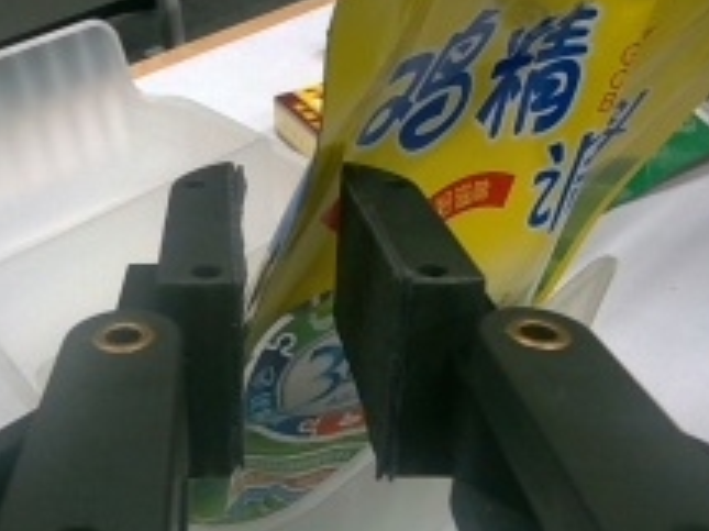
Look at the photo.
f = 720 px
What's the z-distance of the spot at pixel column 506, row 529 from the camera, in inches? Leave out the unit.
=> 3.0
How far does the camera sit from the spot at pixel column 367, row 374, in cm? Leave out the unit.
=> 9.4
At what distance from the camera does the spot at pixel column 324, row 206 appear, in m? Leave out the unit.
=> 0.113
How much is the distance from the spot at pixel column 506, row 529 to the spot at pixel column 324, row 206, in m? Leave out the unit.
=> 0.056
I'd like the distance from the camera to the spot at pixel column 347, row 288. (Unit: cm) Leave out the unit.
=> 10.3
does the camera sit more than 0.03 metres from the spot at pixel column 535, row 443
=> Yep.
